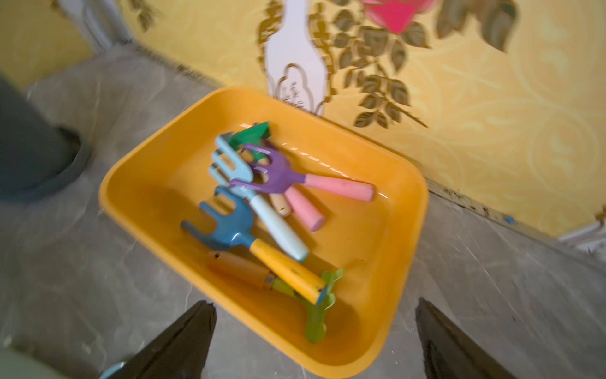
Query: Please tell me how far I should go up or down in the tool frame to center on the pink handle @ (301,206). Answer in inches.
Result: 3 down
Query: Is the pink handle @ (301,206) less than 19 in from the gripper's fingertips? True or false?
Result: true
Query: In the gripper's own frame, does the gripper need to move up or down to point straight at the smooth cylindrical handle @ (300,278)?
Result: down
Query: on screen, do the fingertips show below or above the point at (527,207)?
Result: below
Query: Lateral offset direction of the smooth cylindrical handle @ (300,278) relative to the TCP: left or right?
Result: left
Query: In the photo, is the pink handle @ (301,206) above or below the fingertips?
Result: above
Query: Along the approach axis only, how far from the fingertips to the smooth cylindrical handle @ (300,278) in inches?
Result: 4
